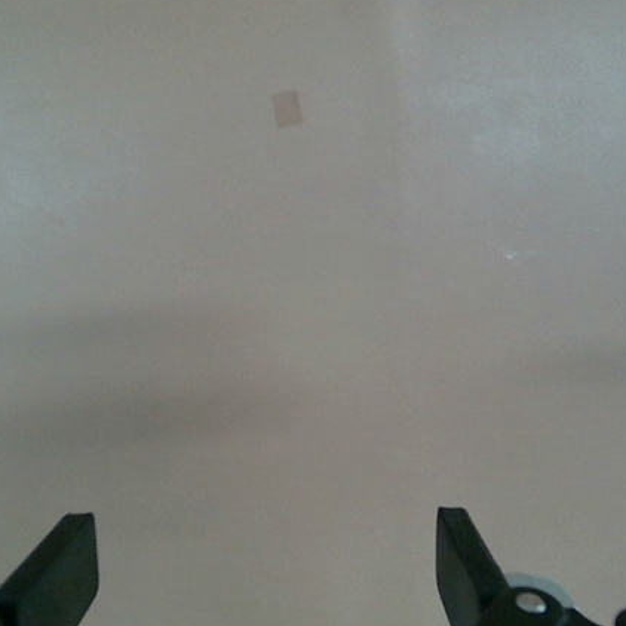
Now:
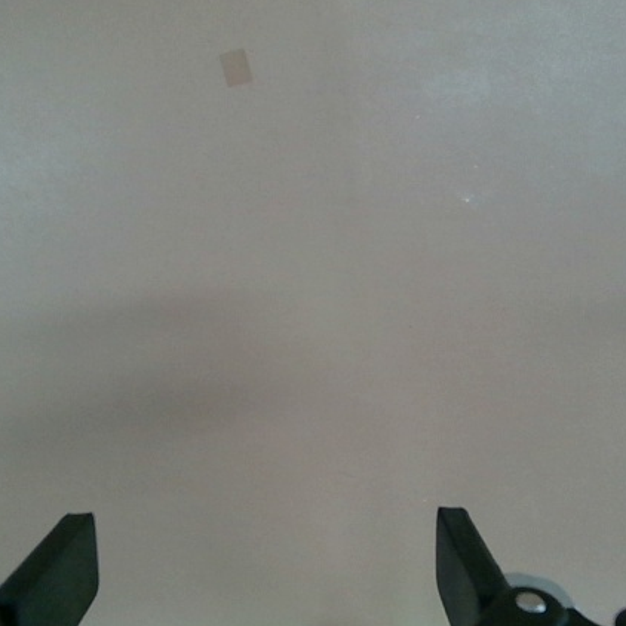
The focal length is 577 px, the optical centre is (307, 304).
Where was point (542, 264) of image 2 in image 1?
[580, 326]
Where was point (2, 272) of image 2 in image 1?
[27, 297]
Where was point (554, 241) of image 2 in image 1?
[594, 303]
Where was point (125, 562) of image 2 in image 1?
[126, 608]
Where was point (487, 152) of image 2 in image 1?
[533, 210]
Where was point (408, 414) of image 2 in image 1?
[434, 470]
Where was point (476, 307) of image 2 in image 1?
[512, 366]
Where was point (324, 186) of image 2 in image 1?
[366, 233]
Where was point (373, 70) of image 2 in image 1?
[424, 121]
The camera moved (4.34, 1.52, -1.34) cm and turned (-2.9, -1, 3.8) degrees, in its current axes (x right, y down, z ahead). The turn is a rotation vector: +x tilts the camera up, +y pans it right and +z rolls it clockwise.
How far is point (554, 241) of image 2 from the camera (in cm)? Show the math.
In image 1: (594, 303)
Lens distortion: small
Corrected for the turn = (594, 303) rotated by (2.9, 1, -3.8) degrees = (606, 254)
Disparity in x = 606 − 554 = 52 px
Pixels from centre = 606 − 307 = 299 px
Depth = (focal length × move right − pixels from centre × move ahead) / disparity = (577 × 4.34 − 299 × (-1.34)) / 52 = (2504.18 − (-400.66)) / 52 = 2904.84 / 52 = 55.9 cm
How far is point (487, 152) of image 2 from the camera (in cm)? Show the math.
In image 1: (533, 210)
Lens distortion: small
Corrected for the turn = (533, 210) rotated by (2.9, 1, -3.8) degrees = (539, 164)
Disparity in x = 539 − 487 = 52 px
Pixels from centre = 539 − 307 = 232 px
Depth = (focal length × move right − pixels from centre × move ahead) / disparity = (577 × 4.34 − 232 × (-1.34)) / 52 = (2504.18 − (-310.88)) / 52 = 2815.06 / 52 = 54.1 cm
